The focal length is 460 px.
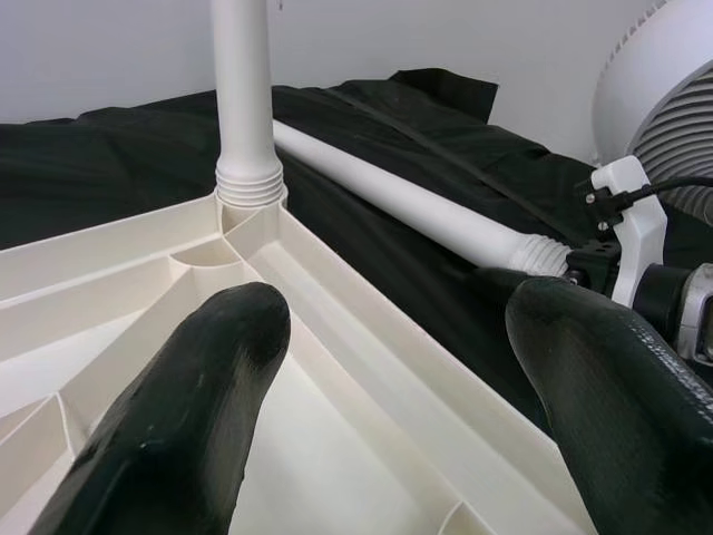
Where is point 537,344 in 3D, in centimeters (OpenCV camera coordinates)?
(3.5, 1.6, 8.9)

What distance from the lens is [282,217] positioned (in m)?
0.345

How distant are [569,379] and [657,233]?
24.3 centimetres

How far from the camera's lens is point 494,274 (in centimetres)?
33.3

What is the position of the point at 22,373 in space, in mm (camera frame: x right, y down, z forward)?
(-177, 57, 238)

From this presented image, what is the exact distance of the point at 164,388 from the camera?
61 millimetres

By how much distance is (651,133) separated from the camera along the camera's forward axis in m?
0.463

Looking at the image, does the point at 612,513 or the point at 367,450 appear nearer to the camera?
the point at 612,513

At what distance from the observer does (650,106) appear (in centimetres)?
44.6

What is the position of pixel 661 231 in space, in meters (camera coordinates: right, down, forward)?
(0.183, -0.021, 0.273)

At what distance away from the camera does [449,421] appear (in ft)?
0.803

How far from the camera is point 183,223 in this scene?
339 mm

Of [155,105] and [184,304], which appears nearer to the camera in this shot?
[184,304]

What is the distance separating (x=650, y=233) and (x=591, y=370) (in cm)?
23.7

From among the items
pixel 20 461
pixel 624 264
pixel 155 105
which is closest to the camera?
pixel 20 461

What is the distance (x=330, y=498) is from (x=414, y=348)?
3.57 inches

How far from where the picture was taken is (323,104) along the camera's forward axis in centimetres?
64.6

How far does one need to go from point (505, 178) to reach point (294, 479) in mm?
401

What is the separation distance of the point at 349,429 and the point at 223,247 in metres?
0.149

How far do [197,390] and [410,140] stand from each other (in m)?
0.544

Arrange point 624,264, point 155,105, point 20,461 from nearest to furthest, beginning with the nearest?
point 20,461, point 624,264, point 155,105

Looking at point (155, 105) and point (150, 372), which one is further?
point (155, 105)

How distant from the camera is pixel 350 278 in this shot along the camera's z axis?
29.1 cm
